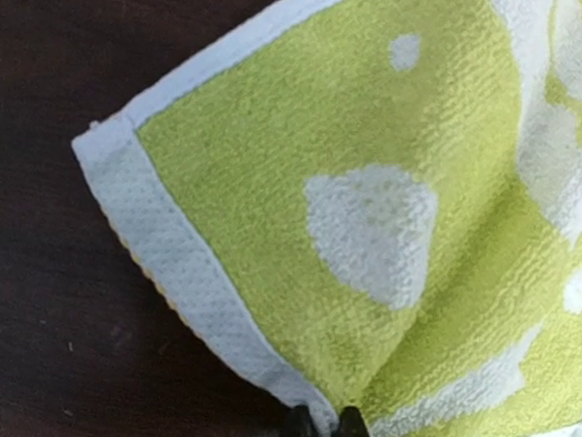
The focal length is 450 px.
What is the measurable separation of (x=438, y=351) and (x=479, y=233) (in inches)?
1.05

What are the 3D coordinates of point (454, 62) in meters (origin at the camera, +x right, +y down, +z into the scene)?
(0.032, -0.031, 0.080)

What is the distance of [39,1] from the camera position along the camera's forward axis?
0.292 feet

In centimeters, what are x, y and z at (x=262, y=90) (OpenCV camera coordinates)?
(-0.6, -2.7, 9.1)

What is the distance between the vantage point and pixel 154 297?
0.102 meters

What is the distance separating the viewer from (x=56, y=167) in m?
0.095

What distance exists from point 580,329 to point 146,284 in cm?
12.3

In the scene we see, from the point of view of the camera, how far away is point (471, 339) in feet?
0.285

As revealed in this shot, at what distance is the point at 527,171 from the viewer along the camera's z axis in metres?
0.088

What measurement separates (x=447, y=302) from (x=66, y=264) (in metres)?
0.088

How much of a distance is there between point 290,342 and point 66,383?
0.063m

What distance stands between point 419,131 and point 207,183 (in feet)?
0.145

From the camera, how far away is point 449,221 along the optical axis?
8.6 cm

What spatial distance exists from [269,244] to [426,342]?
0.128 ft

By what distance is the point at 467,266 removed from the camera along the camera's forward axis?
0.089 meters

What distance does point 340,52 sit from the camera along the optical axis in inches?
3.54

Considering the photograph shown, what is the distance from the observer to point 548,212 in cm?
8.5

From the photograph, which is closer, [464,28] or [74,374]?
[464,28]

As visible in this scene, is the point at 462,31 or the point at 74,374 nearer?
the point at 462,31

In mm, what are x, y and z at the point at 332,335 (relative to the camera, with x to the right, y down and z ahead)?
(8, 24, 87)
